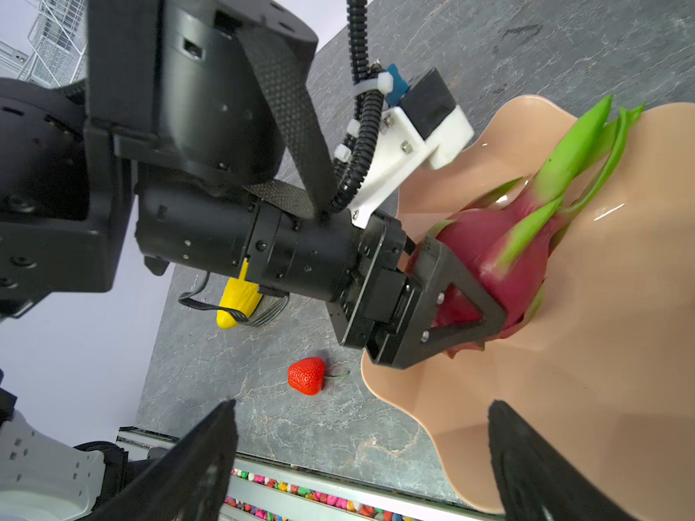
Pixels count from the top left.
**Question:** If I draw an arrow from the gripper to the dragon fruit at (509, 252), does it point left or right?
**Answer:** right

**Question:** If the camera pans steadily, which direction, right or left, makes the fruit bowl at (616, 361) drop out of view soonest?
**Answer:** left

